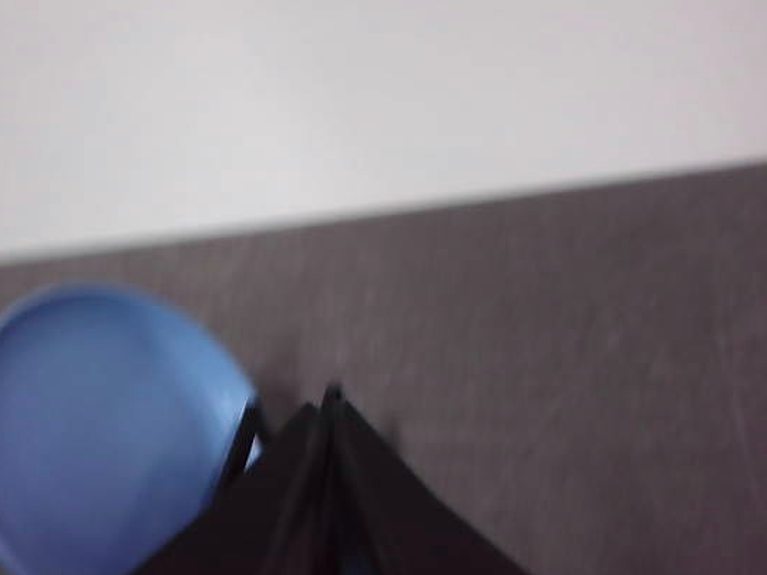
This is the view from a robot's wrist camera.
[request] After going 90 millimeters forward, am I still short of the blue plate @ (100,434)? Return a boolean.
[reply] True
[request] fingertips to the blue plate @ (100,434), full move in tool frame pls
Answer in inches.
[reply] Left: 5 inches, down: 6 inches, forward: 8 inches
